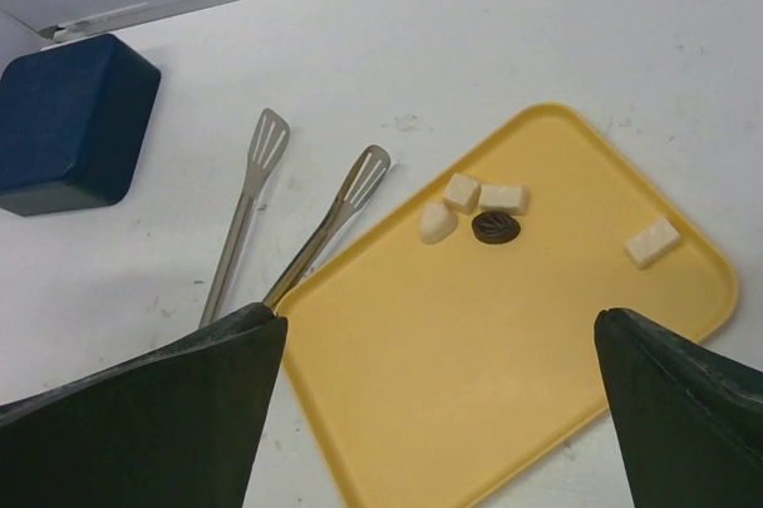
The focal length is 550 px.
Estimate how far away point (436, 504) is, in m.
0.366
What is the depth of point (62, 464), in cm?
6.5
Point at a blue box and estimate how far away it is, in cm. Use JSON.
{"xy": [58, 143], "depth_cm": 55.8}
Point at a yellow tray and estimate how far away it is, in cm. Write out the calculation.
Location: (442, 369)
Opposite edges: (317, 442), (657, 192)
Apparent size = √((657 - 317)² + (442 - 192)²) = 422 px
True size ≈ 30.9 cm
Depth = focal length × true size / apparent size = 550 × 30.9 / 422 = 40.3 cm
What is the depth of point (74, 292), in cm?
56.7
